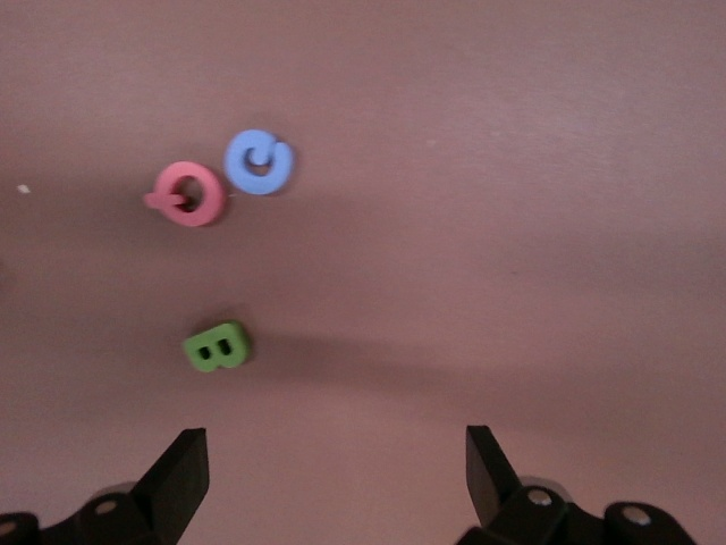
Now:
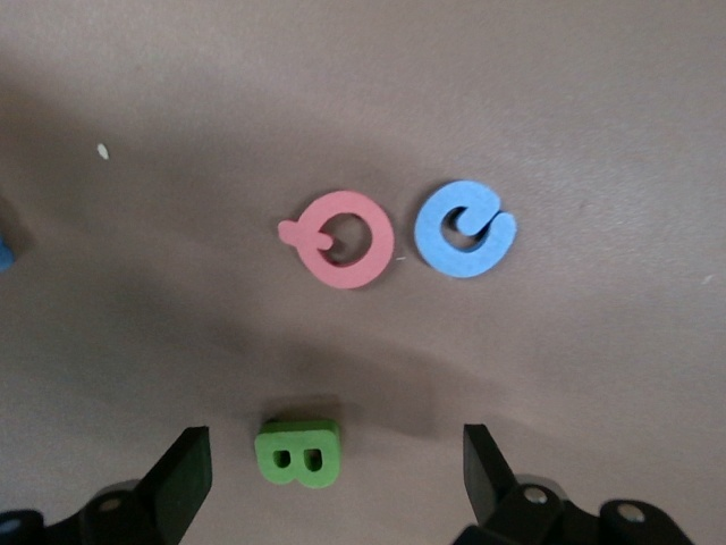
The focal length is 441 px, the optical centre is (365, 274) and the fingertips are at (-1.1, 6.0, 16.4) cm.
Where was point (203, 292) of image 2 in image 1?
[115, 258]
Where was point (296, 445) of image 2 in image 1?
[210, 340]
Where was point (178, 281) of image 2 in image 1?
[97, 256]
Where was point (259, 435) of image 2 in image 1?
[184, 342]
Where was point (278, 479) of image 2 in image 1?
[208, 368]
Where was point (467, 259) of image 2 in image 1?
[267, 180]
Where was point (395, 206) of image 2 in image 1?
[211, 161]
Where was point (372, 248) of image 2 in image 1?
[206, 193]
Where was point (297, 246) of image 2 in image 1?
[160, 208]
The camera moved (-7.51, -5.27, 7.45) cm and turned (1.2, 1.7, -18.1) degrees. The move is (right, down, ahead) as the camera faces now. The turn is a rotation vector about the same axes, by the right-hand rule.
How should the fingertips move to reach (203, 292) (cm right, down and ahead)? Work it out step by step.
In image 1: (115, 258)
Lens distortion: small
With the camera's turn undone = (115, 258) rotated by (-1.2, -1.7, 18.1) degrees = (115, 187)
Shift in y = 187 - 292 = -105 px
Pixels from centre = 187 - 274 = -87 px
Depth = (focal length · move down - pixels from centre · move ahead) / shift = (441 · (-5.27) - (-87) · 7.45) / (-105) = (-2324.07 - (-648.15)) / (-105) = -1675.92 / (-105) = 16.0 cm
Right of the camera = (x - centre x) · depth / focal length = (203 - 365) · 16.0 / 441 = -5.9 cm
Down from the camera = (y - centre y) · depth / focal length = (292 - 274) · 16.0 / 441 = 0.7 cm
From the fingertips = (right, down, depth) - fingertips = (-5.9, 0.7, 16.0) - (-1.1, 6.0, 16.4) = (-4.8, -5.3, -0.4) cm
Between the fingers? no
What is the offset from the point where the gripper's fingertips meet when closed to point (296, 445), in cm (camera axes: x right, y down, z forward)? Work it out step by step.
In image 1: (210, 340)
Lens distortion: small
With the camera's turn undone = (210, 340) rotated by (-1.2, -1.7, 18.1) degrees = (180, 296)
Shift in y = 296 - 445 = -149 px
Pixels from centre = 296 - 274 = 22 px
Depth = (focal length · move down - pixels from centre · move ahead) / shift = (441 · (-5.27) - 22 · 7.45) / (-149) = (-2324.07 - 163.9) / (-149) = -2487.97 / (-149) = 16.7 cm
Right of the camera = (x - centre x) · depth / focal length = (296 - 365) · 16.7 / 441 = -2.6 cm
Down from the camera = (y - centre y) · depth / focal length = (445 - 274) · 16.7 / 441 = 6.5 cm
From the fingertips = (right, down, depth) - fingertips = (-2.6, 6.5, 16.7) - (-1.1, 6.0, 16.4) = (-1.5, 0.5, 0.3) cm
Between the fingers? yes
